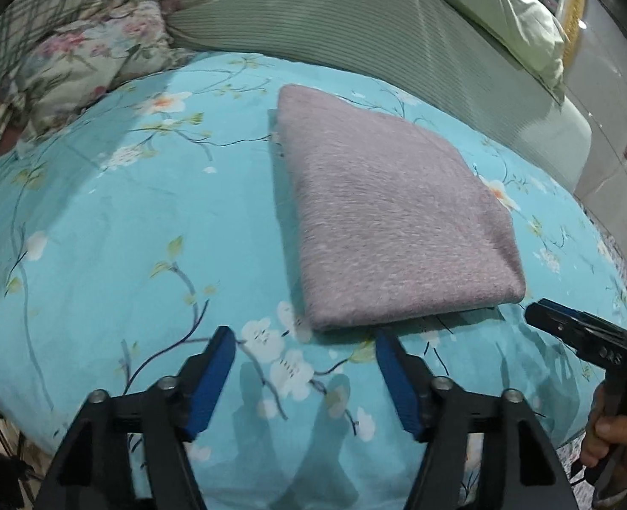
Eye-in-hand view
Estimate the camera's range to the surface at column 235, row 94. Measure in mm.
Approx. 349mm.
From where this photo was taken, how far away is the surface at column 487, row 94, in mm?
Approx. 489mm.
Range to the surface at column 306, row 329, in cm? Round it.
Approx. 15cm.
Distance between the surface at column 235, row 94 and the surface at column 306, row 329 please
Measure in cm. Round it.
Approx. 38cm.
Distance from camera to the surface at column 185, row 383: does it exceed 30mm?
Yes.
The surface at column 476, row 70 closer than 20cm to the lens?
No.
